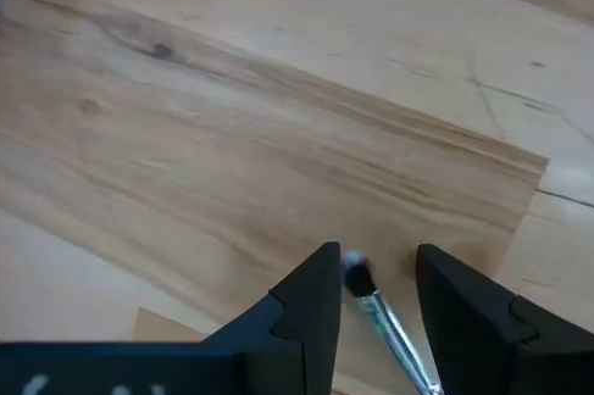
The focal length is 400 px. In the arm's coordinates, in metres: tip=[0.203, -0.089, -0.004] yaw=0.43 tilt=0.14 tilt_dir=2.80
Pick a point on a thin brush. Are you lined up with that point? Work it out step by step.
Thin brush: at (359, 281)
Spot straight below the gripper: (385, 254)
Offset right in the image: about -0.007 m
Offset up in the image: about -0.008 m
Image right, in the arm's axes = (cos(yaw), sin(yaw)) = (cos(0.43), sin(0.43)) = (0.909, 0.417)
Image up, in the arm's axes = (-sin(yaw), cos(yaw)) = (-0.417, 0.909)
Move = offset right * image right + offset up * image up = -0.007 * (0.909, 0.417) + (-0.008) * (-0.417, 0.909) = (-0.003, -0.010) m
New position = tip + move = (0.203, -0.089) + (-0.003, -0.010) = (0.200, -0.099) m
Length of the move = sqrt((-0.003)^2 + (-0.010)^2) = 0.010 m
Lined up (within 0.02 m)? 0.010 < 0.02, so yes
